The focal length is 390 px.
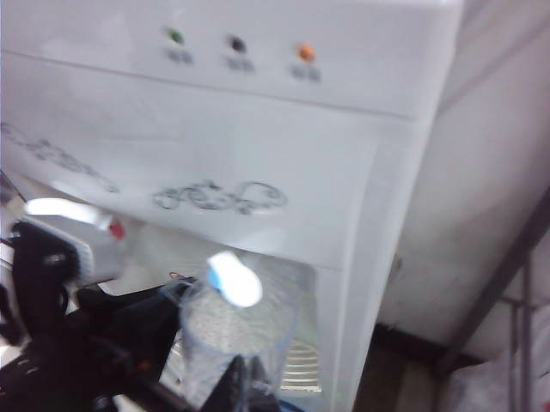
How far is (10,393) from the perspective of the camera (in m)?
0.202

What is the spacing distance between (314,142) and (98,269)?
132 mm

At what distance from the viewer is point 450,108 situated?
1.426ft

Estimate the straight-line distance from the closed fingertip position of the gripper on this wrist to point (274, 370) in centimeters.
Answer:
18.6

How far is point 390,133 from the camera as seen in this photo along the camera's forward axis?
13.3 centimetres

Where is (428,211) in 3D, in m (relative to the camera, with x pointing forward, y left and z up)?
(0.556, -0.211, -0.010)

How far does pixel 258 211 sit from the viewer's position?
0.192 m

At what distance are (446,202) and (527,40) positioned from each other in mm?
228

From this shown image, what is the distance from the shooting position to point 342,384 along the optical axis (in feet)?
1.167

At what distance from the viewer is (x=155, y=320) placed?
260 millimetres

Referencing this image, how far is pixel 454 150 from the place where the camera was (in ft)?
1.539

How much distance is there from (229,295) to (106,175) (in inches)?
3.86

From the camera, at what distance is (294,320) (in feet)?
0.893

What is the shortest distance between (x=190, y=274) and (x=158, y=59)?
0.921ft

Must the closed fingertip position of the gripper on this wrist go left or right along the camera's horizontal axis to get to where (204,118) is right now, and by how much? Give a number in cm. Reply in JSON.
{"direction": "left", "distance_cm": 2.2}

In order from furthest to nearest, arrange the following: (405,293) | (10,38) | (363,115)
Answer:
(405,293) → (10,38) → (363,115)

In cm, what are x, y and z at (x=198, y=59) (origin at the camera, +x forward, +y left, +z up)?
(13.9, 2.9, 5.2)

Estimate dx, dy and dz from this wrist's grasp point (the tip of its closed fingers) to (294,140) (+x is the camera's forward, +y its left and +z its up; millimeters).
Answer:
(54, -14, 62)

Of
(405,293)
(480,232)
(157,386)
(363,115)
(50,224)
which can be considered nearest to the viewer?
(363,115)

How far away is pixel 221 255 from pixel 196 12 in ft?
0.485

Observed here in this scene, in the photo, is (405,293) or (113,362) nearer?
(113,362)

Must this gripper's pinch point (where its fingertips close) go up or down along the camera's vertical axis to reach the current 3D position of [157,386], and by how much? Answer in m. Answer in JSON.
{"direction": "down", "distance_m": 0.071}

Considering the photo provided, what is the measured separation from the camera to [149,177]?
8.12 inches

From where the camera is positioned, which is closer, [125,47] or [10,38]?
[125,47]

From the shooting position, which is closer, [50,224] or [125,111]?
[125,111]

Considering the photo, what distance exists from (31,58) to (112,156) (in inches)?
2.20

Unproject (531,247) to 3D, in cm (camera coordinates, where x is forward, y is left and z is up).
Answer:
(51.1, -32.7, -5.6)
